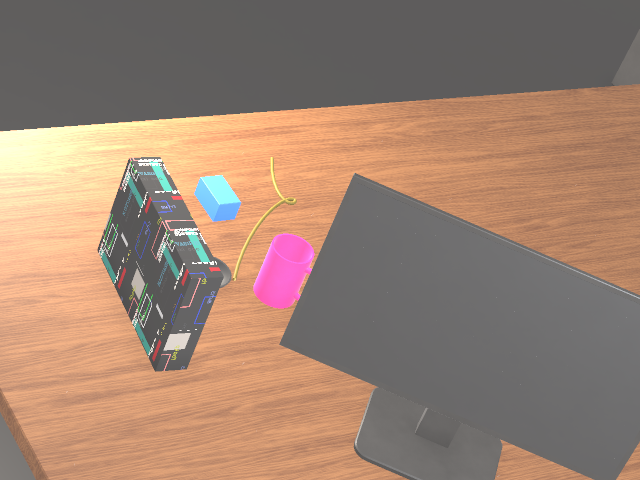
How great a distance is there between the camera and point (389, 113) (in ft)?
11.92

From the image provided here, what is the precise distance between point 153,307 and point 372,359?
335 millimetres

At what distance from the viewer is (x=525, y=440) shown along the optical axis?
2910 millimetres

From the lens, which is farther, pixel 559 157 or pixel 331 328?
pixel 559 157

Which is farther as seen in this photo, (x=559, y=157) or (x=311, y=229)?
(x=559, y=157)

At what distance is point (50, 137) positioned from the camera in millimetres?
3240

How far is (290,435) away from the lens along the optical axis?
2.89 meters

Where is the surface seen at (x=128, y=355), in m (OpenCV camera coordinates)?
(-0.286, 0.172, 2.904)

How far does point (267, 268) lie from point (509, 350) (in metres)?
0.45

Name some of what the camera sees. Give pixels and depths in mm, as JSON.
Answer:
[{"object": "monitor", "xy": [469, 343], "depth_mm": 2834}, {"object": "box", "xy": [159, 264], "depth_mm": 2869}]

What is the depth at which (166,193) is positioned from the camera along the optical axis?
114.54 inches

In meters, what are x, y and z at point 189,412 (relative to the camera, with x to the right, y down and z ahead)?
(-0.192, 0.253, 2.855)

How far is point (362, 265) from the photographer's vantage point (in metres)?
2.80

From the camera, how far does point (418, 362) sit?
2.88 meters

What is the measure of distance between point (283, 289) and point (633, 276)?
2.458 feet

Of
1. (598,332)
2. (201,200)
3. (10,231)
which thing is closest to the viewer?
(598,332)

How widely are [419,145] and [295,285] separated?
60.6cm

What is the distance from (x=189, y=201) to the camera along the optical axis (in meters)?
3.23
